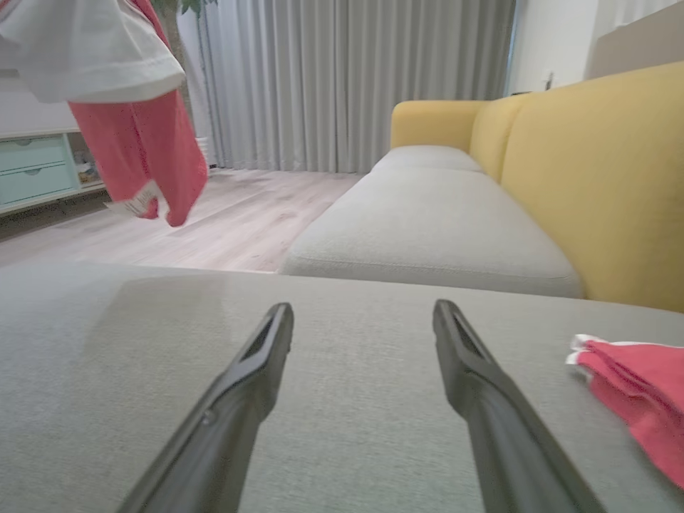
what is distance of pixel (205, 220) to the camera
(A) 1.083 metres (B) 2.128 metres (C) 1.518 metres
(B)
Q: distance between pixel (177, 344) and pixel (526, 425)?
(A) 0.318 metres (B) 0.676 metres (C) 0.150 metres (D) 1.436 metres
(A)
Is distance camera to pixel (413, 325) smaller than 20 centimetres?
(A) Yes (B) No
(B)
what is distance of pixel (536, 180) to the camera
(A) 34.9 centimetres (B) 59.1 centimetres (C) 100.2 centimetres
(C)
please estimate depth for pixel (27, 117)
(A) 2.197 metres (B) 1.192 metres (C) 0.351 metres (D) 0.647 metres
(A)
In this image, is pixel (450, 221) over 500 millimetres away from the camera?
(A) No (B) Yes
(B)
